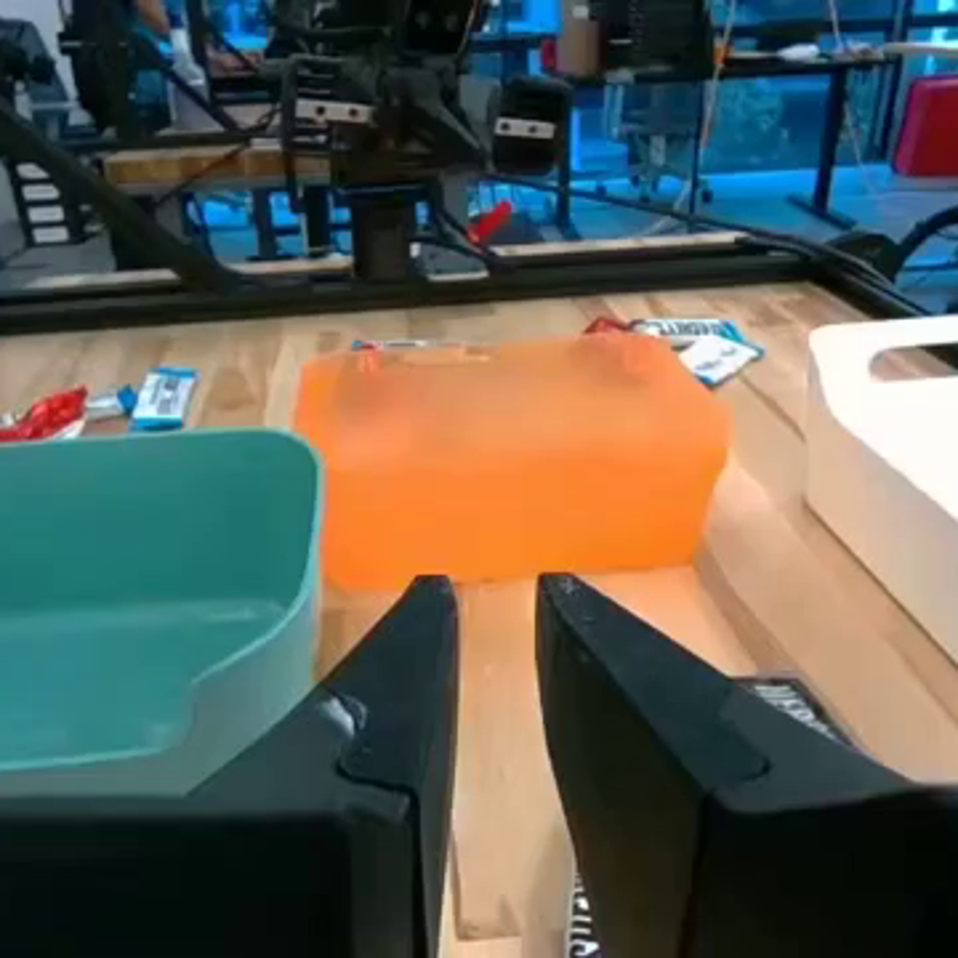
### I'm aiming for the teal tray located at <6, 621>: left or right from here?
Left, no doubt.

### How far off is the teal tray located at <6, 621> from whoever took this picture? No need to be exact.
354 millimetres.

